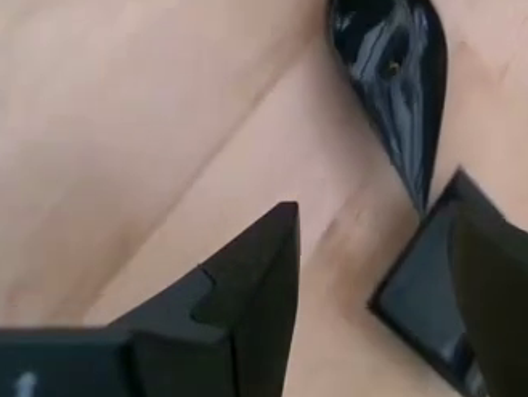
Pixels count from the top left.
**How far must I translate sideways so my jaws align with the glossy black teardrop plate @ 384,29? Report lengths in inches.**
right: 0.4 inches

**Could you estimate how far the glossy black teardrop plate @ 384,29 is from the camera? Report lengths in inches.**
7.3 inches

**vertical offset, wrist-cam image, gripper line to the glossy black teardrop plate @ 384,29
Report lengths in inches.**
up: 1.1 inches

